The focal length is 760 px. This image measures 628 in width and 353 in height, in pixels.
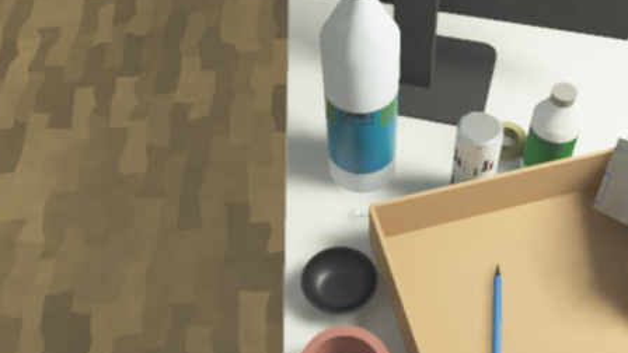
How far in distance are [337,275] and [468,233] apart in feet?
0.562

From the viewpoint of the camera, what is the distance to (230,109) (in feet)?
7.216

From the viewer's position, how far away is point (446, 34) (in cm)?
115.6

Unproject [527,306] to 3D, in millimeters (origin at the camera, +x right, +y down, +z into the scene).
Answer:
(244, 148, 870)

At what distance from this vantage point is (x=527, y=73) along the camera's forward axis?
109.5cm

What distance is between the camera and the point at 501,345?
2.745 feet

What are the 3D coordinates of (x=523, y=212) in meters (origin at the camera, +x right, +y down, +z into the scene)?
(0.262, 0.045, 0.948)

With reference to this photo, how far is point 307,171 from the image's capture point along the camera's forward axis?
101.3 cm

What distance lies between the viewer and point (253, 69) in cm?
229.5

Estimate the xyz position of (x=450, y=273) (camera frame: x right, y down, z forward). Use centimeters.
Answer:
(16.2, 11.5, 90.2)

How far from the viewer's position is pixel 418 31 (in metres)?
0.999

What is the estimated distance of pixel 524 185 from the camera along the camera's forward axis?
92.0 cm

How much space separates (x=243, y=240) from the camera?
1926 mm
